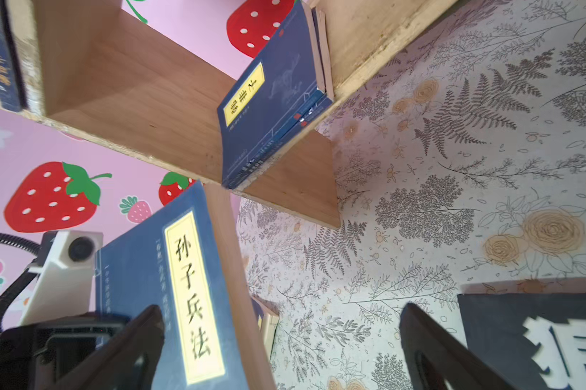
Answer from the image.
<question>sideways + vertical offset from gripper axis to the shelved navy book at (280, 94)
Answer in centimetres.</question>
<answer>0.4 cm left; 5.2 cm up</answer>
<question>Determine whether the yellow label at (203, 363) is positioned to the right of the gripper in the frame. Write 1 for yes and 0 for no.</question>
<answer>0</answer>
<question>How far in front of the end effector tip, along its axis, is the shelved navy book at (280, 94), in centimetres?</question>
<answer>19.8 cm</answer>
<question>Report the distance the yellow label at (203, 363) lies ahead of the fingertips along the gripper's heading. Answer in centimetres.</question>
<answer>1.4 cm</answer>
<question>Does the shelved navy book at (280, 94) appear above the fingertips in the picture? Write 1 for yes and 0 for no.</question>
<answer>1</answer>
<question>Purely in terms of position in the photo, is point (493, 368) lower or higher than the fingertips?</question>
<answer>lower</answer>
